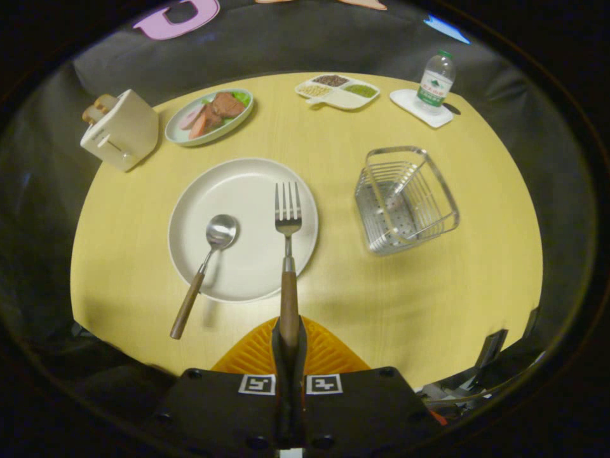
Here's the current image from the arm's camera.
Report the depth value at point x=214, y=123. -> 33.7 centimeters
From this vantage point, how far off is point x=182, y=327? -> 18.5 centimeters
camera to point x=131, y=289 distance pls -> 25.2 centimeters
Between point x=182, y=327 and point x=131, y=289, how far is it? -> 17.2 centimeters
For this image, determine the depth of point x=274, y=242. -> 26.2 centimeters
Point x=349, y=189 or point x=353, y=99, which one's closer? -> point x=349, y=189
